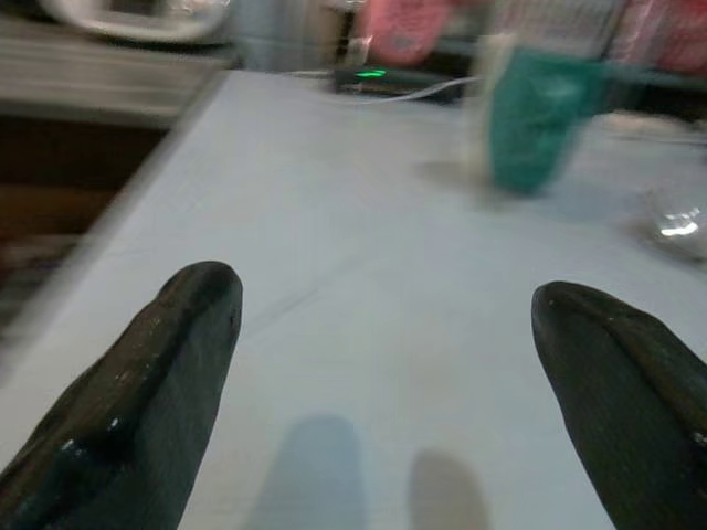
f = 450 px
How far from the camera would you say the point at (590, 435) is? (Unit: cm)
7.8 cm
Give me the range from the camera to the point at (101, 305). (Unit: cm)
16.8 cm
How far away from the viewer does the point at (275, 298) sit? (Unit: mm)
184 mm
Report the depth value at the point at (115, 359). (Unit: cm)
6.4 cm
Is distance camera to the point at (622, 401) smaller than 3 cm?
no
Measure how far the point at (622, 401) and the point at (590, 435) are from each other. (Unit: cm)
1.1 cm
